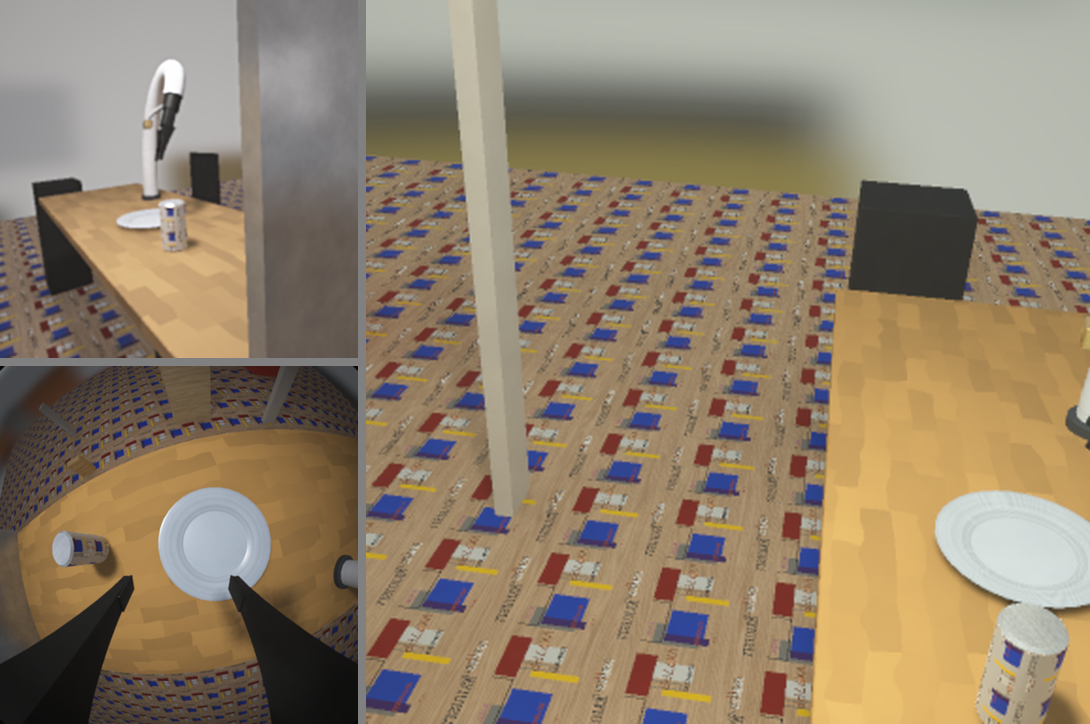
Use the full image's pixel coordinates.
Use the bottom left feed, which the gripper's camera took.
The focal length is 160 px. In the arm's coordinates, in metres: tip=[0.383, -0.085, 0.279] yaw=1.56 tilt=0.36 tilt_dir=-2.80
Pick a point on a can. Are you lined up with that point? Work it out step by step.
Can: at (79, 549)
Going straight down, the gripper lands at: (195, 560)
Gap right in the picture ≈ -0.194 m
Gap up in the picture ≈ 0.023 m
Picture right, in the arm's axes = (cos(yaw), sin(yaw)) = (cos(1.56), sin(1.56)) = (0.011, 1.000)
Picture up, in the arm's axes = (-sin(yaw), cos(yaw)) = (-1.000, 0.011)
Move = gap right · picture right + gap up · picture up = -0.194 · (0.011, 1.000) + 0.023 · (-1.000, 0.011) = (-0.025, -0.194) m
New position = tip + move = (0.383, -0.085) + (-0.025, -0.194) = (0.358, -0.279) m
Length of the move = √((-0.025)² + (-0.194)²) = 0.196 m
Lined up (within 0.02 m)? 0.196 ≥ 0.02, so no
